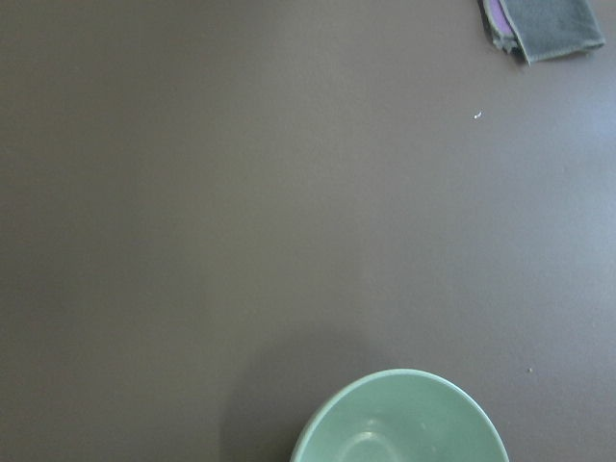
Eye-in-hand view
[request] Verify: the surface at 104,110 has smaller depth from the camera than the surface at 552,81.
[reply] Yes.
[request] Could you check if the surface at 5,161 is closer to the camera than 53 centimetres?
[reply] Yes.
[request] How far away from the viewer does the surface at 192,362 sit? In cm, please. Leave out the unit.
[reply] 27.6
